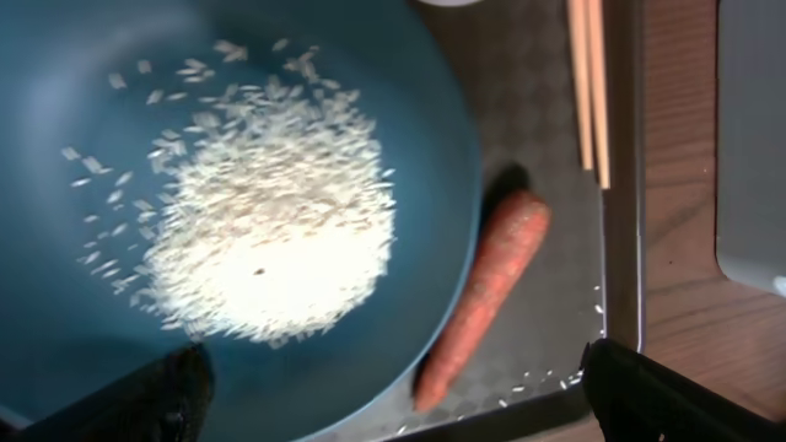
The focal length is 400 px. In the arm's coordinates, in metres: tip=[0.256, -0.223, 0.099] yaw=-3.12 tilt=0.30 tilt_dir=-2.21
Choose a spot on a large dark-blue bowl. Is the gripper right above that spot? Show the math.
Large dark-blue bowl: pixel (369, 74)
Going straight down, the gripper lands at: (356, 248)
Gap right in the image ~ 0.006 m
Gap up in the image ~ 0.078 m
Image right, in the arm's axes = (cos(yaw), sin(yaw)) = (cos(-3.12), sin(-3.12)) = (-1.000, -0.022)
Image up, in the arm's axes = (-sin(yaw), cos(yaw)) = (0.022, -1.000)
Move = gap right * image right + gap up * image up = 0.006 * (-1.000, -0.022) + 0.078 * (0.022, -1.000) = (-0.004, -0.078) m
Goal = tip + move = (0.256, -0.223) + (-0.004, -0.078) = (0.252, -0.301) m
Length of the move = sqrt((-0.004)**2 + (-0.078)**2) = 0.078 m
Lined up (within 0.02 m)? 0.078 >= 0.02, so no
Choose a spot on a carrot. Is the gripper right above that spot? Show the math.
Carrot: pixel (484, 295)
Going straight down, the gripper lands at: (356, 248)
Gap right in the image ~ 0.059 m
Gap up in the image ~ -0.021 m
Image right, in the arm's axes = (cos(yaw), sin(yaw)) = (cos(-3.12), sin(-3.12)) = (-1.000, -0.022)
Image up, in the arm's axes = (-sin(yaw), cos(yaw)) = (0.022, -1.000)
Move = gap right * image right + gap up * image up = 0.059 * (-1.000, -0.022) + (-0.021) * (0.022, -1.000) = (-0.059, 0.020) m
Goal = tip + move = (0.256, -0.223) + (-0.059, 0.020) = (0.197, -0.203) m
Length of the move = sqrt((-0.059)**2 + 0.020**2) = 0.062 m
Lined up (within 0.02 m)? 0.062 >= 0.02, so no
